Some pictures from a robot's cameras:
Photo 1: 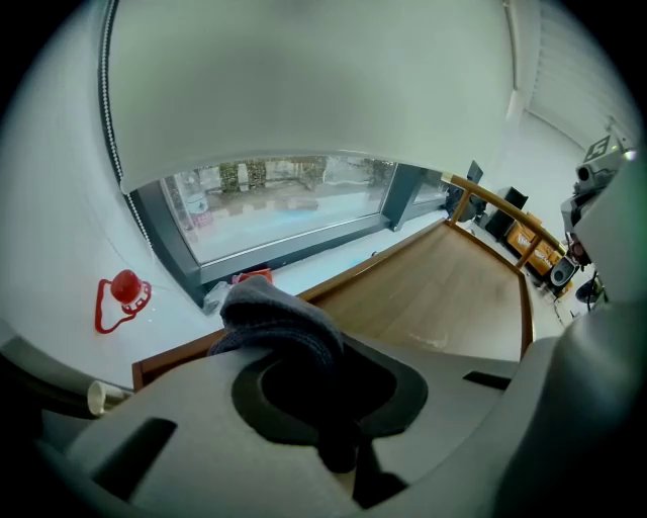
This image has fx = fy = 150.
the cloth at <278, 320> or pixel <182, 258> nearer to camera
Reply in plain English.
From the camera's viewpoint, the closer of the cloth at <278, 320> and pixel <182, 258> is the cloth at <278, 320>.

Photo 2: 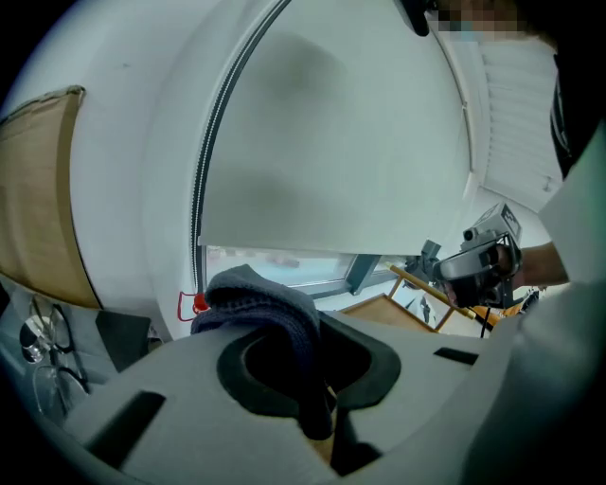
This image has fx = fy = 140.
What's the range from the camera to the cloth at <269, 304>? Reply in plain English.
In camera coordinates, the cloth at <269, 304> has a depth of 0.076 m.

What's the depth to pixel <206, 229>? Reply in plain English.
The camera is separated from pixel <206, 229> by 0.311 m.

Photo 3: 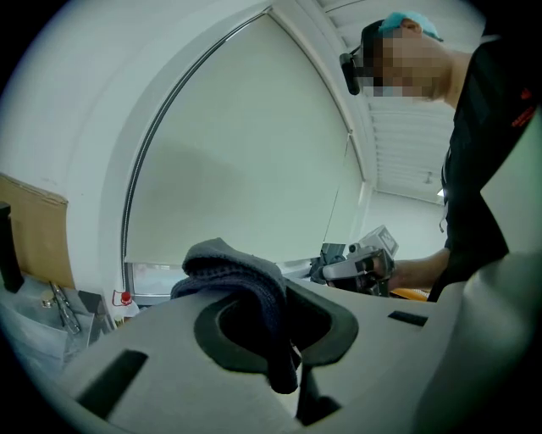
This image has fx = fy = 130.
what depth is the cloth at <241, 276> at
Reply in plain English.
Judging by eye, the cloth at <241, 276> is 0.077 m from the camera.

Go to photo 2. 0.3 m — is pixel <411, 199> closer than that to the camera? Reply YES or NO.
NO

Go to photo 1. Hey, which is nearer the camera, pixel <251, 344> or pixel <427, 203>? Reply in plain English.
Between pixel <251, 344> and pixel <427, 203>, the one that comes first in depth is pixel <251, 344>.

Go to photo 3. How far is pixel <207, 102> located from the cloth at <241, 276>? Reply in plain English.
In the real scene, pixel <207, 102> and the cloth at <241, 276> are separated by 0.688 m, point to point.

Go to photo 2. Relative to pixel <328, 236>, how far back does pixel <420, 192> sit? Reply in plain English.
Along the optical axis, pixel <420, 192> lies beyond pixel <328, 236> by 0.229 m.

